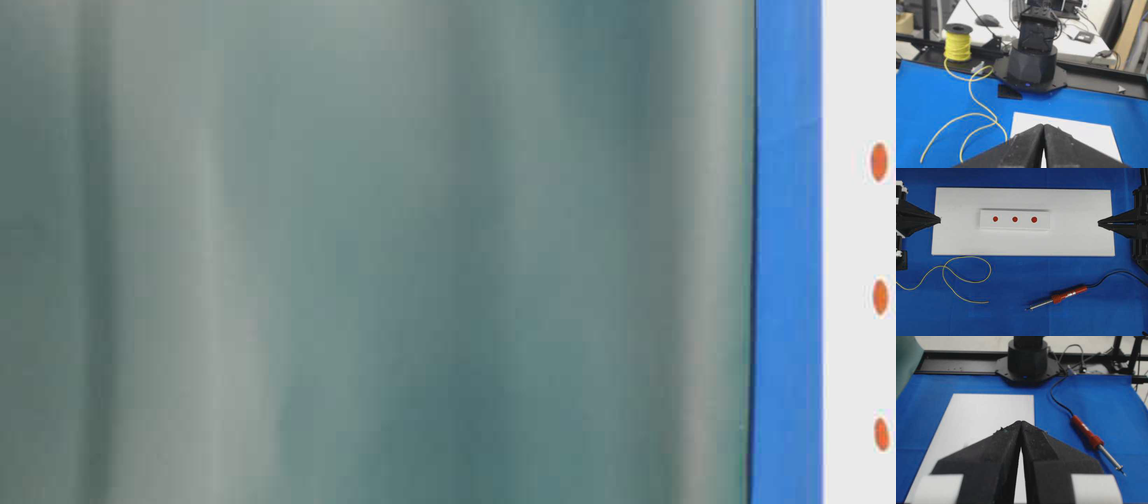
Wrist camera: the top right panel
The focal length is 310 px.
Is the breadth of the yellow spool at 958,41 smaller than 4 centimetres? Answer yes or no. no
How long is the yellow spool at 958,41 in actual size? The estimate for the length of the yellow spool at 958,41 is 10.8 centimetres.
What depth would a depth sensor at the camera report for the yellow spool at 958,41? The photo places the yellow spool at 958,41 at a depth of 85.4 centimetres.
